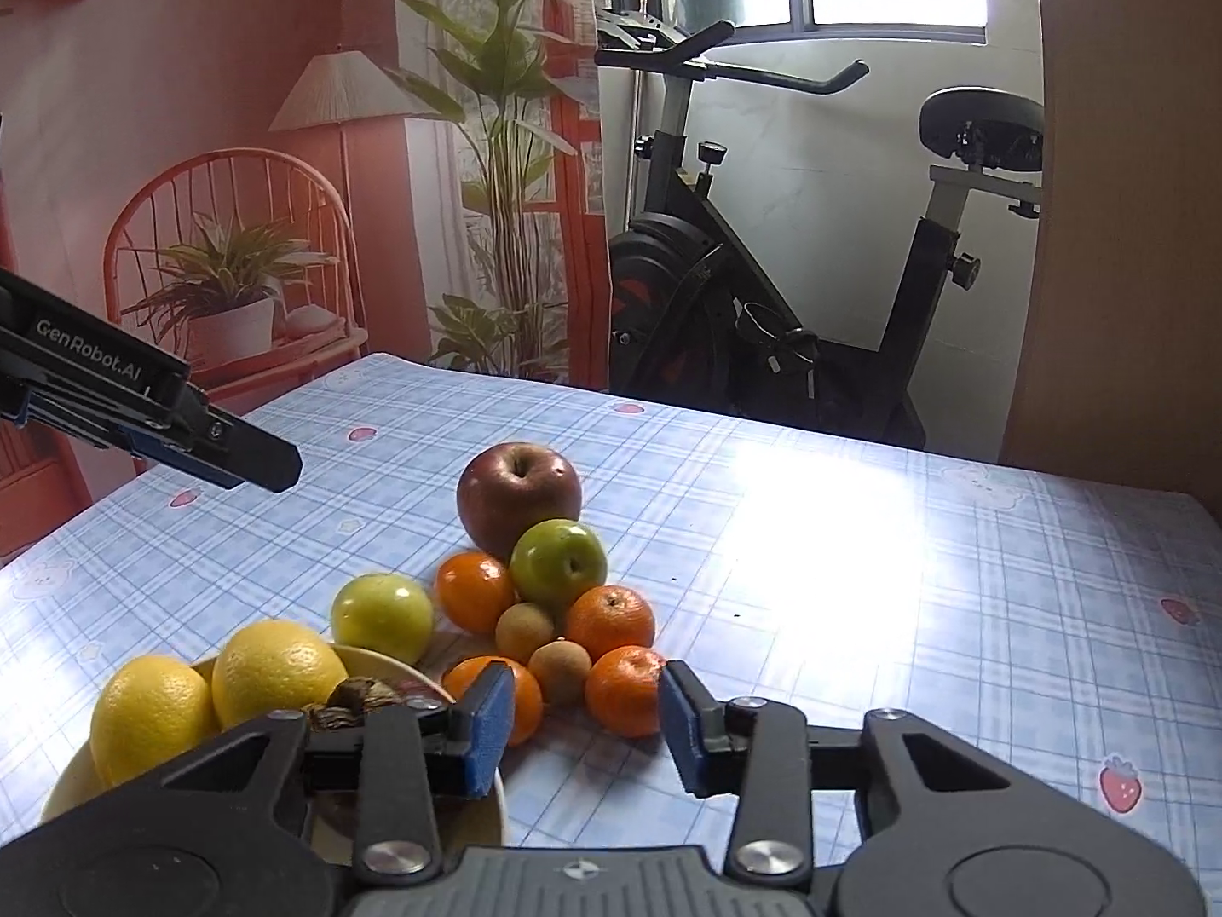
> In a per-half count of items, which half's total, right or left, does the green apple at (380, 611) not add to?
right
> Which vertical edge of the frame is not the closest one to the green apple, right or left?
right
